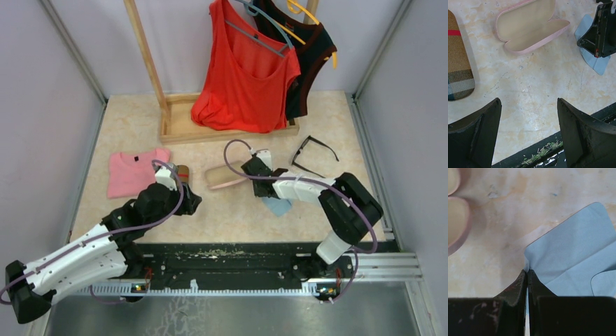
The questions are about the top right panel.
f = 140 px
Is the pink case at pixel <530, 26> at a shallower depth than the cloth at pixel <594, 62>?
yes

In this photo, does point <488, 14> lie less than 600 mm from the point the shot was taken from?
yes

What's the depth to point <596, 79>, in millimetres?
383 mm

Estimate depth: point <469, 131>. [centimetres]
7.2 cm

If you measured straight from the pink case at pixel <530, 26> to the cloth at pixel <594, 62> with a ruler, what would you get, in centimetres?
20.5 cm

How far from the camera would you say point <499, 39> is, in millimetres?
285 mm

